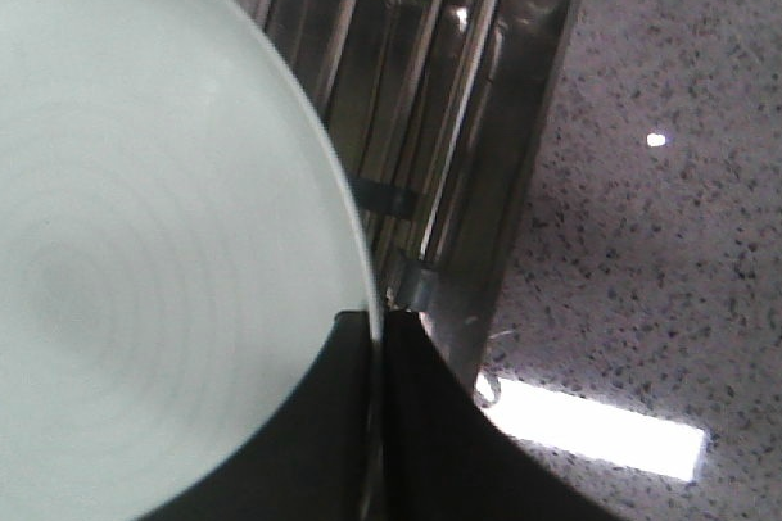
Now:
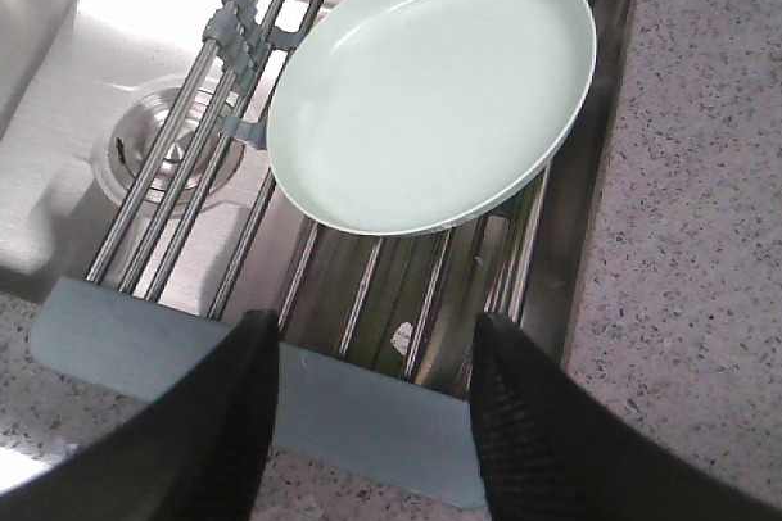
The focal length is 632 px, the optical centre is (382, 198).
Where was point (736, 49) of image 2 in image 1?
[683, 263]
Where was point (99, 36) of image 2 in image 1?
out of view
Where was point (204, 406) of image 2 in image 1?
on the gripper
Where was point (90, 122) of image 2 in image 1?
out of view
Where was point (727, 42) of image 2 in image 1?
[670, 251]
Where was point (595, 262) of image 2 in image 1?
out of view
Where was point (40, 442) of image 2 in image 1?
out of view
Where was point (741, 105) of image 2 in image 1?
[672, 367]
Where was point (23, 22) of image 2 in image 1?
out of view
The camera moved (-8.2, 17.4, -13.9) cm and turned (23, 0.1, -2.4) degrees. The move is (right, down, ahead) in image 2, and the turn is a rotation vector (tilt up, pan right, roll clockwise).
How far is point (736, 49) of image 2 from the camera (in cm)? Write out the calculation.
Match in image 1: (683, 263)
Lens distortion: small
Without the rotation = (683, 263) rotated by (-23, -0.1, 2.4) degrees = (715, 562)
Shift in y = 562 − 49 = 513 px
Pixels from centre = 562 − 198 = 364 px
Depth = (focal length × move down − pixels from centre × move ahead) ÷ shift = (632 × 17.4 − 364 × (-13.9)) ÷ 513 = (10996.8 − (-5059.6)) ÷ 513 = 16056.4 ÷ 513 = 31.3 cm
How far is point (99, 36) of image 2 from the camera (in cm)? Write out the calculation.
Match in image 1: out of view, so can't triangulate
Depth by eye ≈ 55.1 cm
